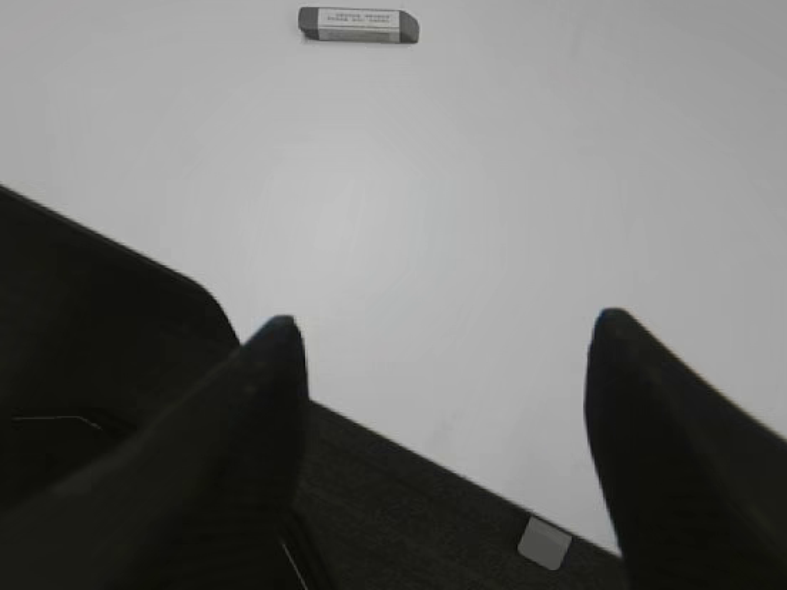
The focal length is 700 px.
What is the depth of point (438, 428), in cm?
30.7
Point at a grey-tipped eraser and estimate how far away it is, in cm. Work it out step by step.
Pixel: (321, 23)
Endpoints: (298, 23), (418, 27)
Apparent size = sqrt((418 - 298)^2 + (27 - 23)^2) = 120 px
True size: about 6.4 cm
Depth = focal length * true size / apparent size = 700 * 6.4 / 120 = 37.3 cm
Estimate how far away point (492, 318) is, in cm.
32.8
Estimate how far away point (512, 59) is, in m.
0.387
